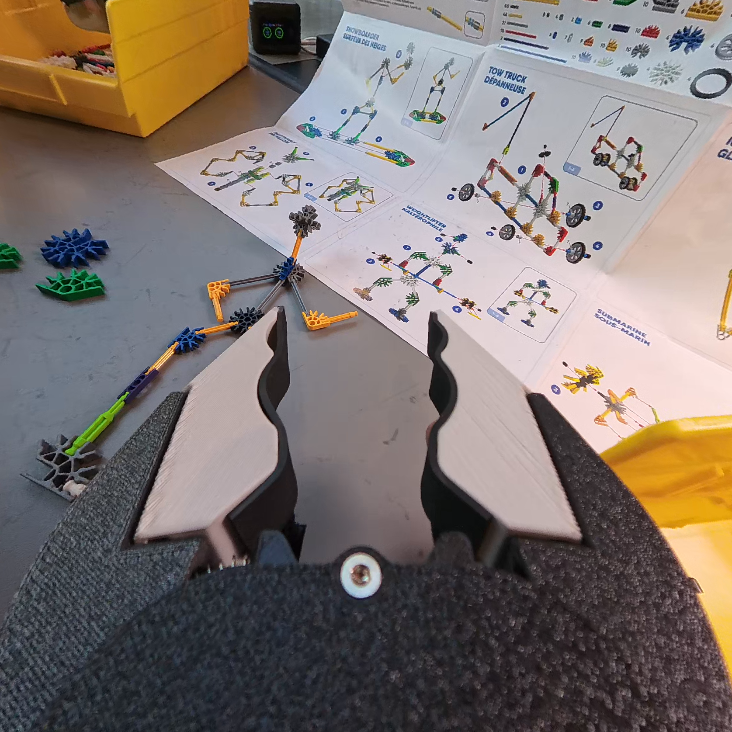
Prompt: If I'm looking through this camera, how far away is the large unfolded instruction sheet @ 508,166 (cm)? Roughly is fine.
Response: 31 centimetres

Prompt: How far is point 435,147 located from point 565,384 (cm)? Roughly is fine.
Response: 26 centimetres

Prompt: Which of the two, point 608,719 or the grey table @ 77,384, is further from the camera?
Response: The grey table @ 77,384

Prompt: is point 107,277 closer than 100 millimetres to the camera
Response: No

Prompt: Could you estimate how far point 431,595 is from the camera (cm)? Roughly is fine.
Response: 5 centimetres

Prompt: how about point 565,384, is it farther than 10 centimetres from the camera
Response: Yes

